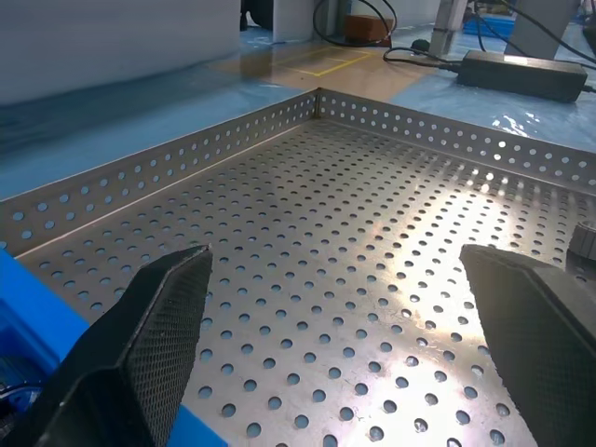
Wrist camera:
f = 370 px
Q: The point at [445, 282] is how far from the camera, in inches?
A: 9.3 inches
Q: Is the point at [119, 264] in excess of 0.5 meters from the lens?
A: No
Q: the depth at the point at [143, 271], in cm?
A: 8.0 centimeters
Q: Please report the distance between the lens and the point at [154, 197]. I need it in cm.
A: 30.0 centimeters
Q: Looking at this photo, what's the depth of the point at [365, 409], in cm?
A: 16.2 centimeters
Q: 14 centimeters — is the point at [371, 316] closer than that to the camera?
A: No
